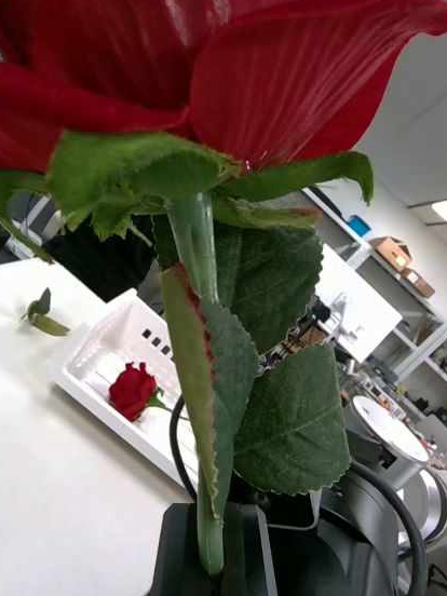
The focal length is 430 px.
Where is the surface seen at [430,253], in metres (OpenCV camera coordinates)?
(2.734, -0.593, 5.630)

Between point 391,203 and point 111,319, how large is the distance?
5605 millimetres

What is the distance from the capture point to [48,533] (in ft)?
1.387

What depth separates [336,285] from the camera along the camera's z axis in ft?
9.248

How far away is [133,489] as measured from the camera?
22.42 inches

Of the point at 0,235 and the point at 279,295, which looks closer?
the point at 279,295

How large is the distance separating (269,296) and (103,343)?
0.754m

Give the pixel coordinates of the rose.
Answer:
(192, 62)

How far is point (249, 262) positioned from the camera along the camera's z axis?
10.1cm

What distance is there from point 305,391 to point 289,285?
2.5 cm

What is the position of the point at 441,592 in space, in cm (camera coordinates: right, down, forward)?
(170.8, 231.6, 327.8)

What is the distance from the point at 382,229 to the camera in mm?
5681

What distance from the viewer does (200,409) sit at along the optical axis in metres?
0.081

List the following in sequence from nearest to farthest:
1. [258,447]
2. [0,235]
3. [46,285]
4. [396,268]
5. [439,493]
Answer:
[258,447] → [439,493] → [46,285] → [0,235] → [396,268]

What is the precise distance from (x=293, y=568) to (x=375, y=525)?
60 millimetres

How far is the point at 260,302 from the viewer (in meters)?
0.102

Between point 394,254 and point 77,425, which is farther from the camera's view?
point 394,254

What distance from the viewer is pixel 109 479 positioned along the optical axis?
1.804 ft
